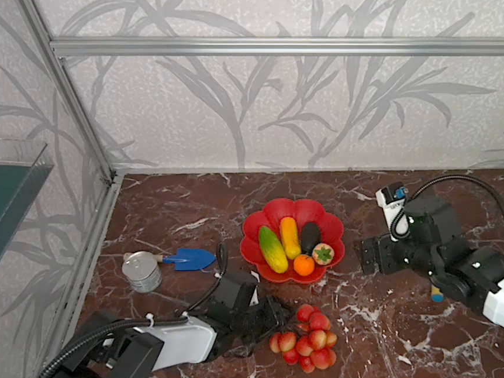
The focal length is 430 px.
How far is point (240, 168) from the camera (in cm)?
127.6
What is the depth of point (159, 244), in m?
1.08
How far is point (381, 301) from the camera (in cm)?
98.3
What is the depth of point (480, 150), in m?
1.24
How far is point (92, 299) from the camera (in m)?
0.98
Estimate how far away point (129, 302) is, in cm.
97.6
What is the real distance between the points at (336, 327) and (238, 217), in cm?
38.9
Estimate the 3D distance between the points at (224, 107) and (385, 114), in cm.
42.4
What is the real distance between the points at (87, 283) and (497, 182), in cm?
111.6
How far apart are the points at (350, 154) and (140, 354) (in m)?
0.89
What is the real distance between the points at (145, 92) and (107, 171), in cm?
30.2
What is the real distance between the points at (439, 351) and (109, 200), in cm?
93.4
